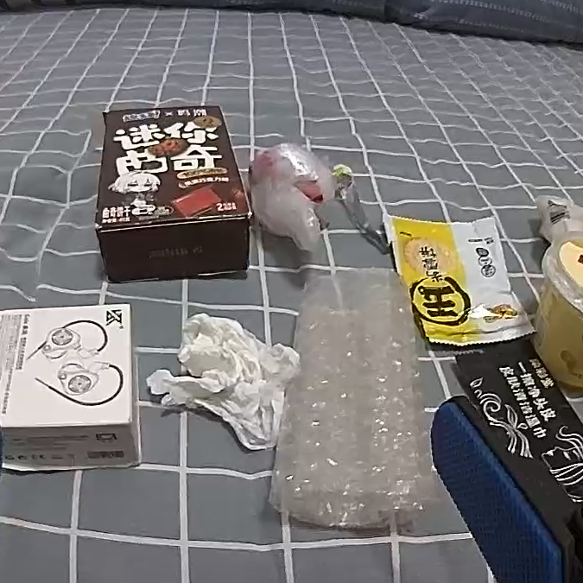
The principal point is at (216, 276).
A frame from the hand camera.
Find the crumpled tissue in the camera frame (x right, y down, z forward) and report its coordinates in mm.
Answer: 7, 52, 256
